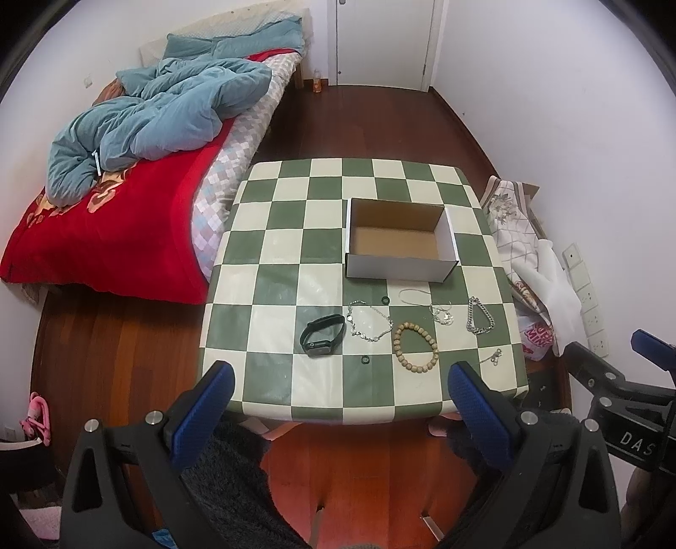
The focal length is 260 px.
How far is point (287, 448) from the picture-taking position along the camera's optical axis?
0.68 meters

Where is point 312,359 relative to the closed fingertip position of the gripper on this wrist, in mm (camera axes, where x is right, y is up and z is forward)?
(-41, -76, 253)

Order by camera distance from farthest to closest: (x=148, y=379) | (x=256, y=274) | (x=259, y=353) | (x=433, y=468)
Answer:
1. (x=148, y=379)
2. (x=433, y=468)
3. (x=256, y=274)
4. (x=259, y=353)

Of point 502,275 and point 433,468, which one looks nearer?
point 502,275

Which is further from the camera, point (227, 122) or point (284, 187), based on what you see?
point (227, 122)

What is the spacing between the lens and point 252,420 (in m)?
0.40

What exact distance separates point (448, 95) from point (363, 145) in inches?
41.64

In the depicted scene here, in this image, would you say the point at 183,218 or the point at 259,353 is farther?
the point at 183,218

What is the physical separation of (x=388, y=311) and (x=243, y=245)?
301 millimetres

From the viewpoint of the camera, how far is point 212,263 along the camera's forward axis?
0.56 m

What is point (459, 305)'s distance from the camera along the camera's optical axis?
0.42 meters

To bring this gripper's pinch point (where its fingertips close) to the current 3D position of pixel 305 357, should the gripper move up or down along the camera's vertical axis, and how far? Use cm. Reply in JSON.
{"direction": "down", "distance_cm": 7.3}

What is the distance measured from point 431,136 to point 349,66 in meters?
1.11

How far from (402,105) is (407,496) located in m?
2.42

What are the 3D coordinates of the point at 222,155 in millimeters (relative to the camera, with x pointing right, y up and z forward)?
(-325, 363, 597)

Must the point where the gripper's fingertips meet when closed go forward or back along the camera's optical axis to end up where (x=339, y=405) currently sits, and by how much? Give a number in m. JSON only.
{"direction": "forward", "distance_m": 0.220}

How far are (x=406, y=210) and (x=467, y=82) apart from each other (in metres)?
1.68

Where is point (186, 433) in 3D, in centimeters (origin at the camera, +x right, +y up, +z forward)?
(-4.9, -4.7, 6.2)

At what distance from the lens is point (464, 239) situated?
0.49 metres

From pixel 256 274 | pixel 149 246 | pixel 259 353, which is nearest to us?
pixel 259 353

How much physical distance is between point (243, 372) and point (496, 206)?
0.96 metres

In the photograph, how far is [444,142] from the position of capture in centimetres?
143.6

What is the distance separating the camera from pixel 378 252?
0.47 metres

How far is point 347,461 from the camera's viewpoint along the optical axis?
2.184ft

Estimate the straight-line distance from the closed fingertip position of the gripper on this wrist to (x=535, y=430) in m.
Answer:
0.10

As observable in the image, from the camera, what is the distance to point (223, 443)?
0.32 metres

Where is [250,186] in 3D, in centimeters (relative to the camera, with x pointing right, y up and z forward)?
(-21.1, 23.6, 55.5)
